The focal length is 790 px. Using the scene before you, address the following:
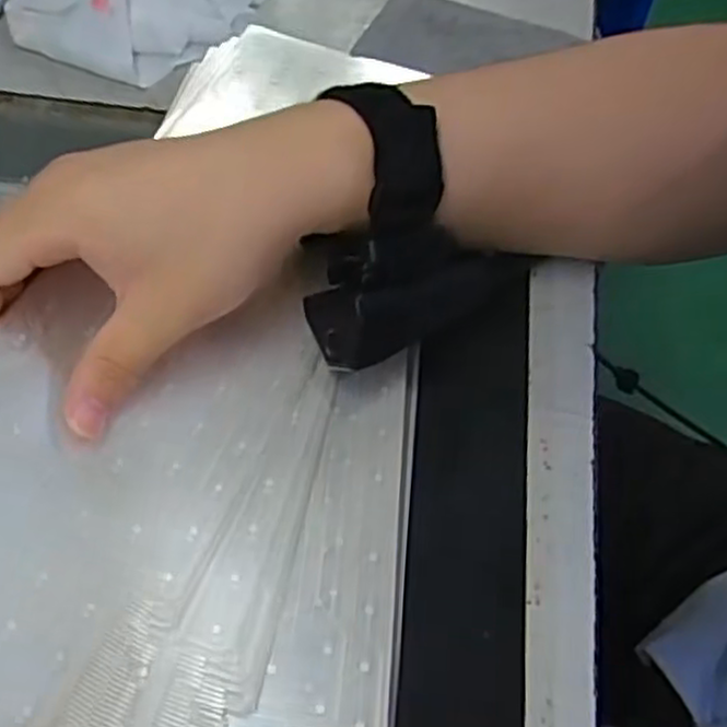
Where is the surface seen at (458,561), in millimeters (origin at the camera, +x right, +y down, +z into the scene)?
(31, 74, 303)

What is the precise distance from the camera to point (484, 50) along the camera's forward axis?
44.1cm

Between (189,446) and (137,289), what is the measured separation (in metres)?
0.064

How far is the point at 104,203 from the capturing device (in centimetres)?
25.3

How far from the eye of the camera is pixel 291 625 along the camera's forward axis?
0.270m

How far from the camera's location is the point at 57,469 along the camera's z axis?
0.267 metres

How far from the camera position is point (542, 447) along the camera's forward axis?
33.6 centimetres

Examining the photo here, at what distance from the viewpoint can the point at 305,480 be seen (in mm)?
295

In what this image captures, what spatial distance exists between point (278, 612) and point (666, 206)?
22.5 cm

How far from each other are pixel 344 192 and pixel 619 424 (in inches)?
18.83

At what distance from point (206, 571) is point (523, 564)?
0.118m

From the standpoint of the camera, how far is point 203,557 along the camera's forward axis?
0.895 feet

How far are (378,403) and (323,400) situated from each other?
0.071 ft

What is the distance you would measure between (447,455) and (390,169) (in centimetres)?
11.1

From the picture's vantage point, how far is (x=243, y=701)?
0.842ft

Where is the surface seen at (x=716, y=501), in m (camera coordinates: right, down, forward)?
(0.234, 0.097, 0.603)

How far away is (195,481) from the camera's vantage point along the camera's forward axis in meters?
0.285

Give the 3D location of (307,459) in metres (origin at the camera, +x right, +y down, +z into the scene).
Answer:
(-0.024, 0.037, 0.299)
